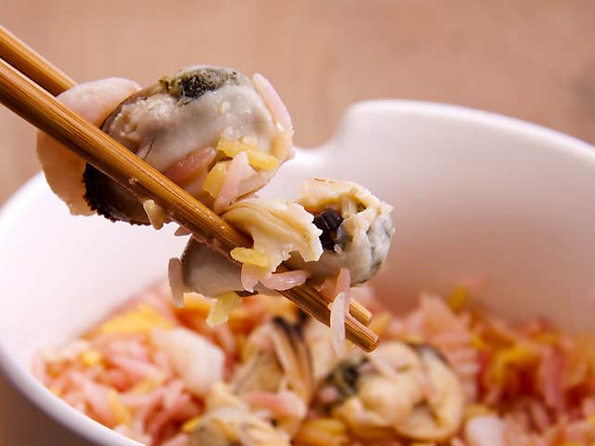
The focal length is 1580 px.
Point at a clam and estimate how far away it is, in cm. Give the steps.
Pixel: (301, 238)
Edge pixels: (183, 266), (390, 216)
Size in the image = √((390 − 183)² + (266 − 216)²) = 213 px
Real size ≈ 3.5 cm
Distance from the camera = focal length × real size / size in the image = 1580 × 3.5 / 213 = 26.0 cm
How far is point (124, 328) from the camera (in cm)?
37.0
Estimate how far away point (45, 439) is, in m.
0.284
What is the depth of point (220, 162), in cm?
26.5
